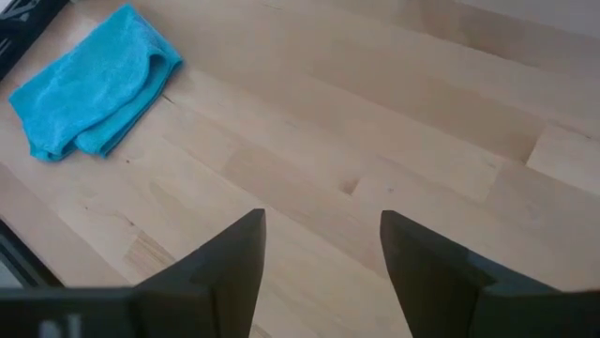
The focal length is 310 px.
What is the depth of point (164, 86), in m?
0.382
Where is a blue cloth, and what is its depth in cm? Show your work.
Position in the image: (80, 104)
Edges: (30, 147), (165, 40)
Size in the image = √((165 − 30)² + (147 − 40)²) = 172 px
Physical size ≈ 22.8 cm
Depth = focal length × physical size / size in the image = 310 × 22.8 / 172 = 41.1 cm
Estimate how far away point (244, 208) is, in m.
0.305
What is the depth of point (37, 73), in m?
0.455
